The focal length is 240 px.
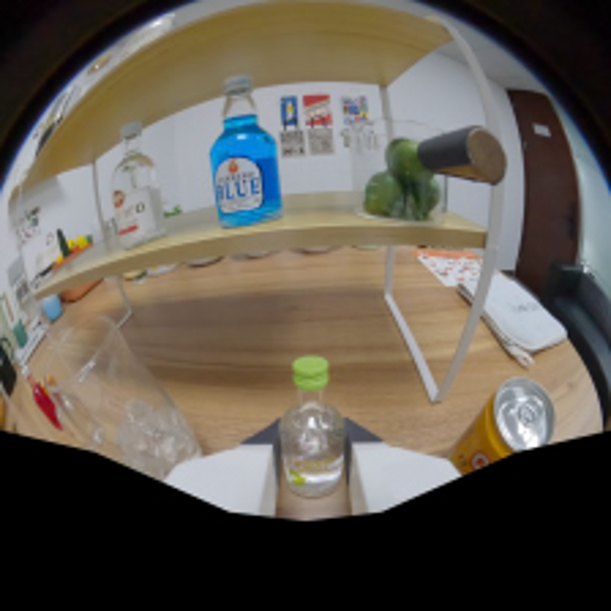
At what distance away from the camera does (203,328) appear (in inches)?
12.60

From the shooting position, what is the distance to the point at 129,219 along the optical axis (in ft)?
0.384

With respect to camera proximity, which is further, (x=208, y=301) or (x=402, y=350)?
(x=208, y=301)

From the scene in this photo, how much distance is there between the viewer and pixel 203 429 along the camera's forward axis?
0.182 metres

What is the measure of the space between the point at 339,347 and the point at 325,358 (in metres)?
0.023

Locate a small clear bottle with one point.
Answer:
[312, 440]

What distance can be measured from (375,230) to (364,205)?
0.071 ft

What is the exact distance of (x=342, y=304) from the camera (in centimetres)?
34.8

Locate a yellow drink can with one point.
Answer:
[508,421]

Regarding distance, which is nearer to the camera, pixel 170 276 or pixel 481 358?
pixel 481 358

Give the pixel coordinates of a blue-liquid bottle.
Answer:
[246, 167]

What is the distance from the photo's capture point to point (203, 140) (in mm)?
1452

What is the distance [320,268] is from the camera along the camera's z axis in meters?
0.467

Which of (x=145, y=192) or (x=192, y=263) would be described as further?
(x=192, y=263)

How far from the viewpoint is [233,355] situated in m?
0.268

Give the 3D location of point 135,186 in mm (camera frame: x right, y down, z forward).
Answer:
(-111, -78, 109)

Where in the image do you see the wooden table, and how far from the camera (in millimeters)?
(274, 334), 299 millimeters

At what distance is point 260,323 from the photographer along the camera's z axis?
0.320 metres

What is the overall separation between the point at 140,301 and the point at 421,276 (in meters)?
0.570

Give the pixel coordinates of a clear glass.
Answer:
(126, 407)

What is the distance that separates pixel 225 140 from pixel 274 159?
30mm

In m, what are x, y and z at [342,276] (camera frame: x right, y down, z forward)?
(0.067, -0.055, 0.428)
